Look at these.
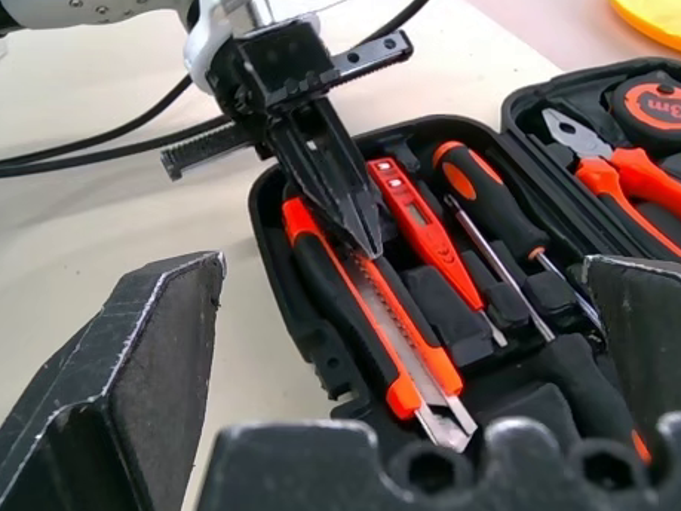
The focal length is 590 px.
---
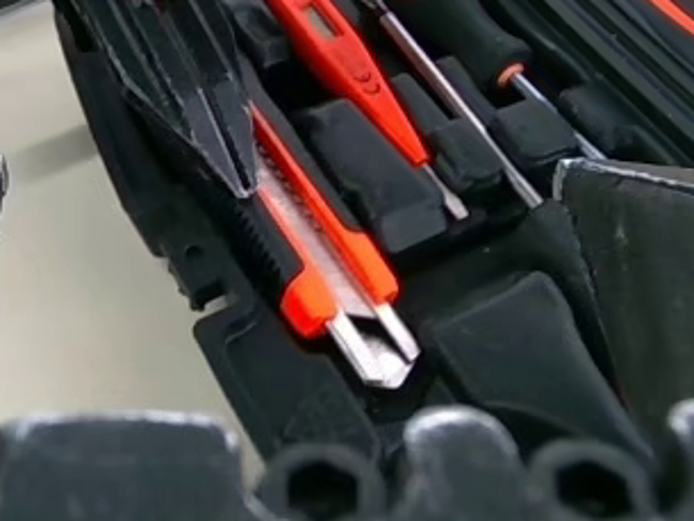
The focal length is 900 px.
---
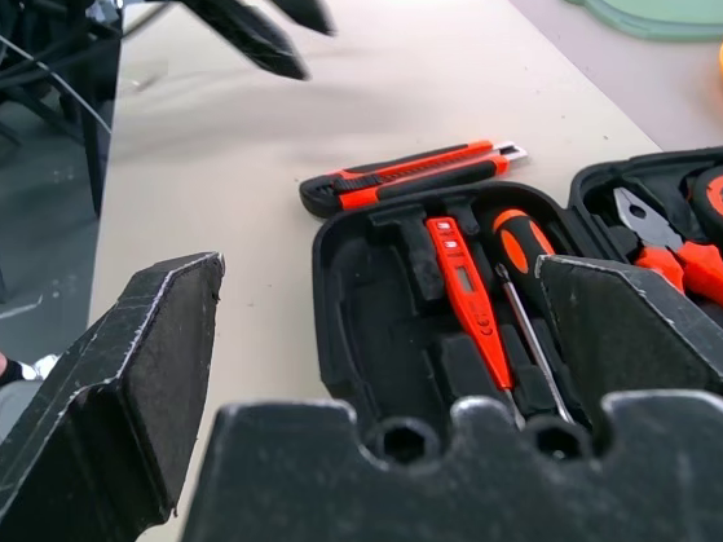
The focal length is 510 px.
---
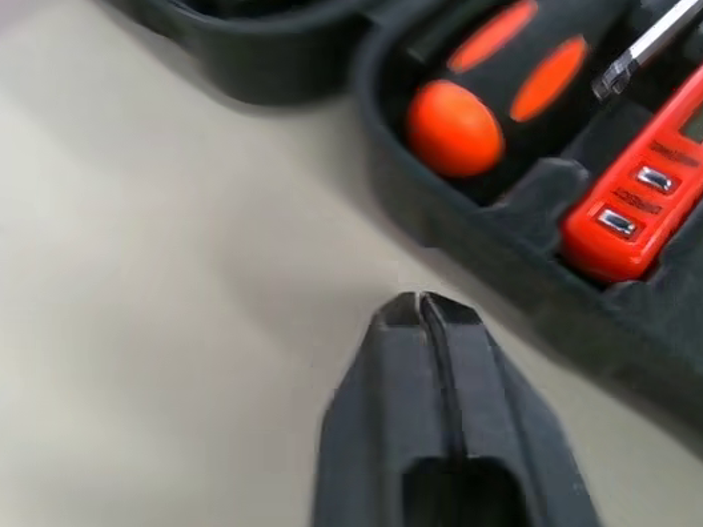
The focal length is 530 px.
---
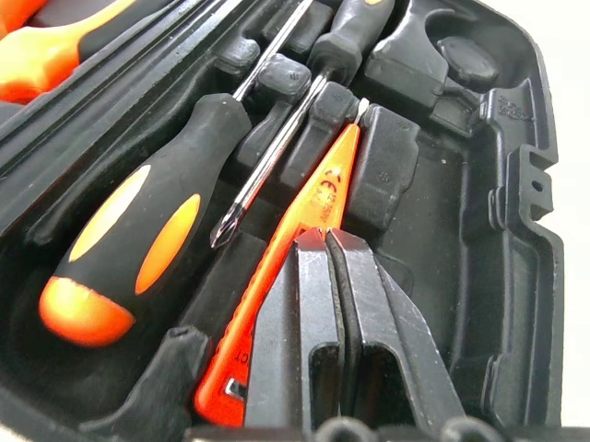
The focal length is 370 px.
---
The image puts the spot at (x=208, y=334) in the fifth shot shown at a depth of 3.6 inches.
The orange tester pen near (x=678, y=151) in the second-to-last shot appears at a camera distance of 4.2 inches.
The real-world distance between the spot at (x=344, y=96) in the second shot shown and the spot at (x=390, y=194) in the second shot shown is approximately 1.5 inches.
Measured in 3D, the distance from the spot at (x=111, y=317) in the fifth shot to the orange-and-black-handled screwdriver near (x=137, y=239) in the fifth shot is 0.7 inches.
